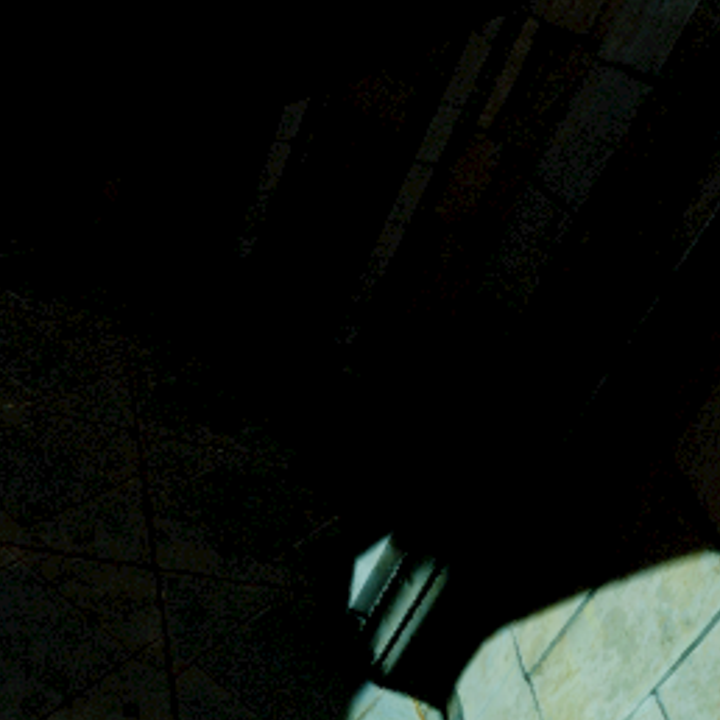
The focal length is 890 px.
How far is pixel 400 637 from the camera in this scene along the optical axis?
3107 mm

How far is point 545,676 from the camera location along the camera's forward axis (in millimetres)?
2688

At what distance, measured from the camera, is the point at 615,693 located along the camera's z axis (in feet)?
7.74

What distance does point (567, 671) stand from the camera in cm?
260

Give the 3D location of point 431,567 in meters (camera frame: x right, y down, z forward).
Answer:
(0.22, 0.72, 3.03)

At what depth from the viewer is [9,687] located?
2.43 m

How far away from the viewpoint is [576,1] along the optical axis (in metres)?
3.53

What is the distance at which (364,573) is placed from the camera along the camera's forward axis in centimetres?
313

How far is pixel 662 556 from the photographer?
7.97 feet

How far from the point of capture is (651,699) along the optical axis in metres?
2.23
